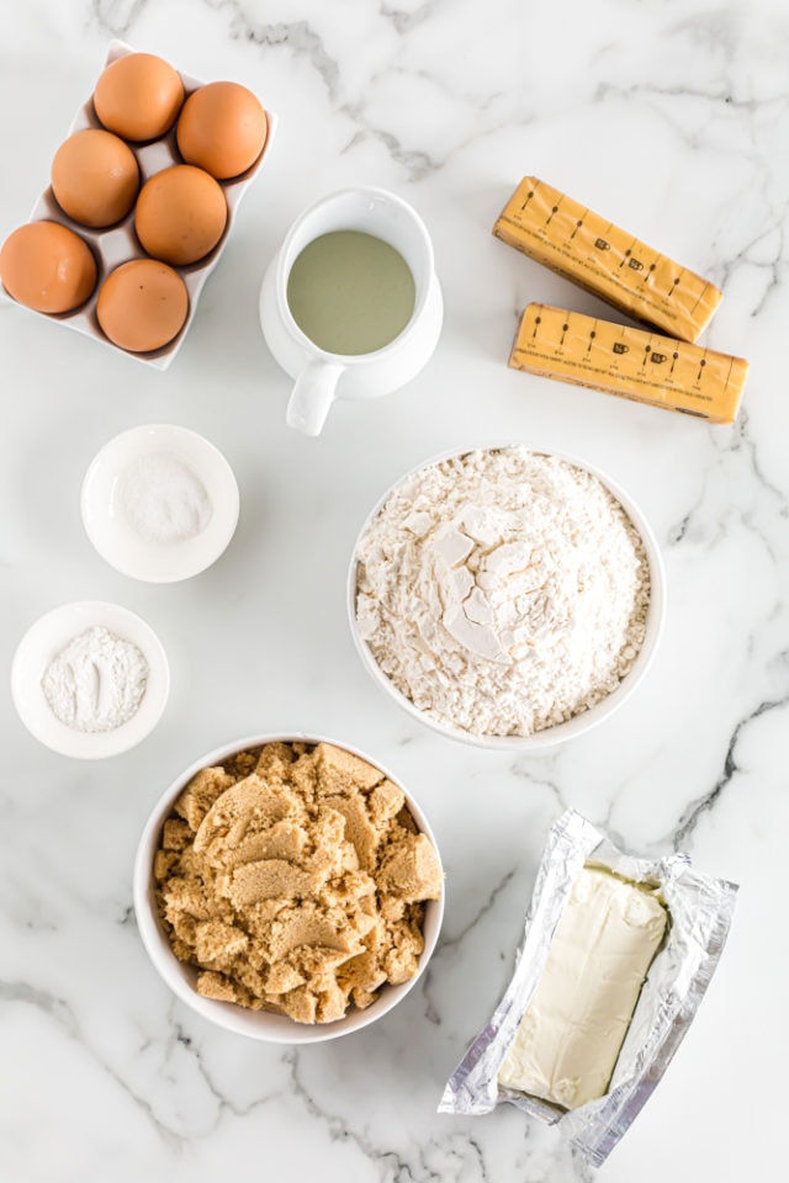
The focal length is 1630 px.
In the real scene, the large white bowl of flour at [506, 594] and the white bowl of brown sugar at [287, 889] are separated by 18 cm, point to point.
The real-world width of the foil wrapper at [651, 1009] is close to 9 cm.
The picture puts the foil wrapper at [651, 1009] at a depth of 81 cm.
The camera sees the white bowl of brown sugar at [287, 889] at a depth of 78 cm.
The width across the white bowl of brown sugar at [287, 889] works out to 15 cm.
